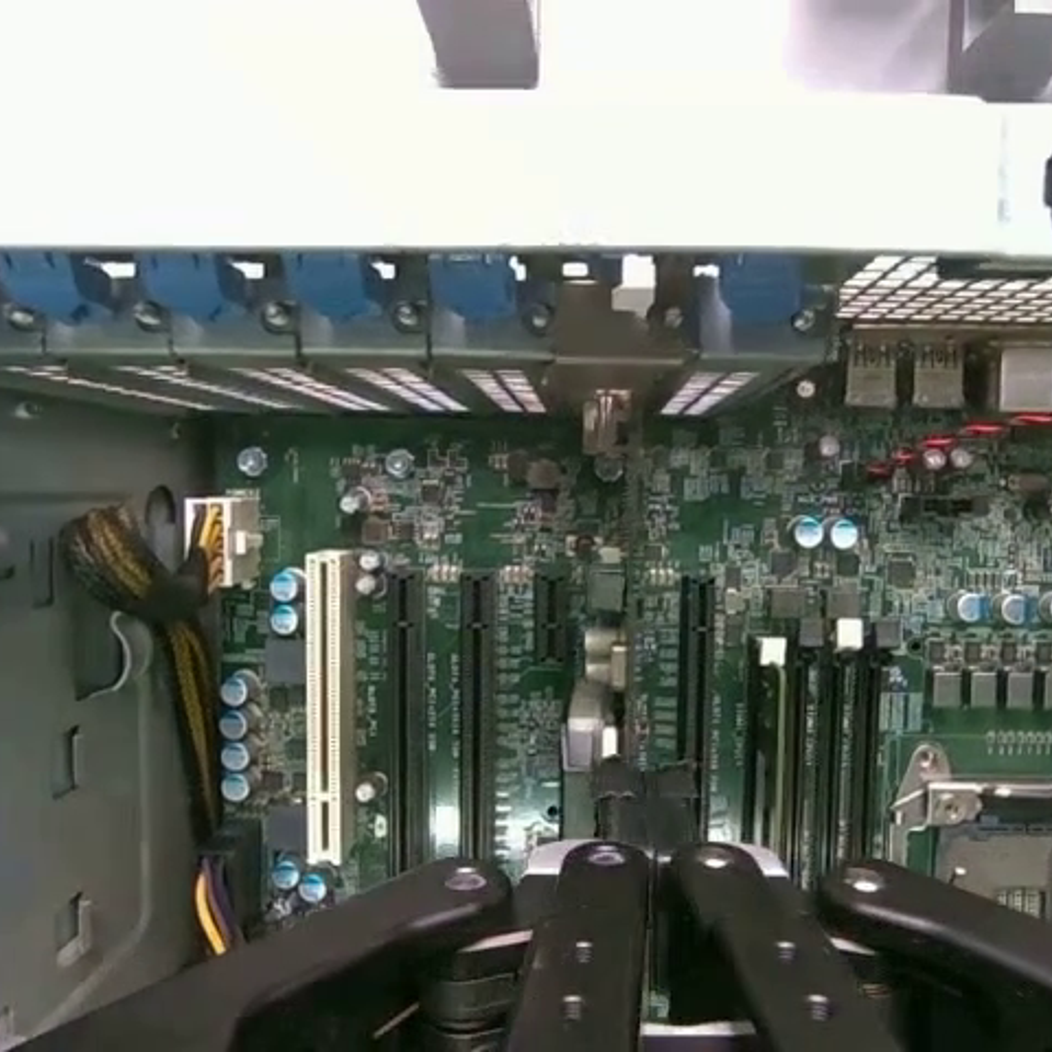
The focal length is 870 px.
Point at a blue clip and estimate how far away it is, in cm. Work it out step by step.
Position in the image: (202, 286)
Edges: (143, 288), (246, 288)
Apparent size = 246 − 143 = 103 px
Physical size ≈ 1.4 cm
Depth = focal length × physical size / apparent size = 870 × 1.4 / 103 = 11.8 cm
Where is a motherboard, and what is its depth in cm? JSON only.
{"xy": [923, 667], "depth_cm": 24.4}
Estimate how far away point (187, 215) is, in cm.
9.2
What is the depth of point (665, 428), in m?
0.242
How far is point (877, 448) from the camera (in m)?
0.239
